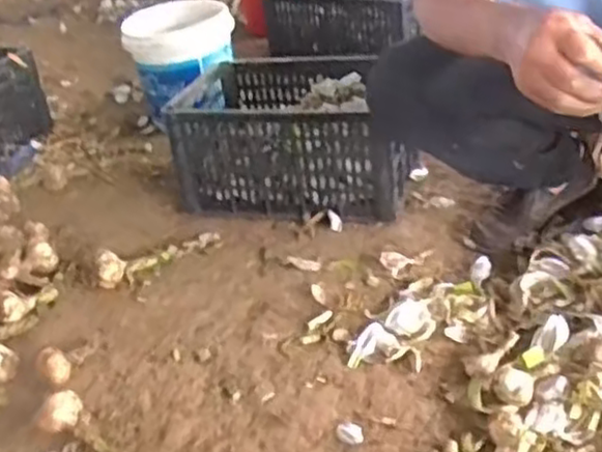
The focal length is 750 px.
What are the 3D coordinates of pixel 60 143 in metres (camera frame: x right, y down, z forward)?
(-0.584, -0.200, 1.833)

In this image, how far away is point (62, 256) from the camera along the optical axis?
4.514 feet

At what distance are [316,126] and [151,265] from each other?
38.2 centimetres

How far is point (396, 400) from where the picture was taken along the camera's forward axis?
3.177 ft

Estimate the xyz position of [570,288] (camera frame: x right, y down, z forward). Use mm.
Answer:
(385, 90, 1059)

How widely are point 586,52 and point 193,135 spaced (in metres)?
0.822

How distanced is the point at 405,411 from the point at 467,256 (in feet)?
1.182

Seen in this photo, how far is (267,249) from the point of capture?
1.349 m

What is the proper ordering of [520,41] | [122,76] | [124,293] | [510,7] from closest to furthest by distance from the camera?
1. [520,41]
2. [510,7]
3. [124,293]
4. [122,76]

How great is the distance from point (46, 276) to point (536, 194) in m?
0.852

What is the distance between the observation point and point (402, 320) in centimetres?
108.2

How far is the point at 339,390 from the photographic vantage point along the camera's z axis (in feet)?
3.264

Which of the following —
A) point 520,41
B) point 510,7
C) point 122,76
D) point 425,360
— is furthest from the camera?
point 122,76

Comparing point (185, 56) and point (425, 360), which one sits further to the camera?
point (185, 56)

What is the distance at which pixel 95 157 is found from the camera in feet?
5.872

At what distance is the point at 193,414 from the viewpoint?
1.010 meters

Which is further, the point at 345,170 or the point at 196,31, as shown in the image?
the point at 196,31

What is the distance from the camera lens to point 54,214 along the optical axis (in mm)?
1555

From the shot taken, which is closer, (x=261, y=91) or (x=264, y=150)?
(x=264, y=150)

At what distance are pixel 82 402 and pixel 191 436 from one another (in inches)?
6.40

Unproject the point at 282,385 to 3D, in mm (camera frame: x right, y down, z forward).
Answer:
(-25, 217, 1020)

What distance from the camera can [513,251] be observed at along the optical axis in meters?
1.205

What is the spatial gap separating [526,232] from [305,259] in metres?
0.369
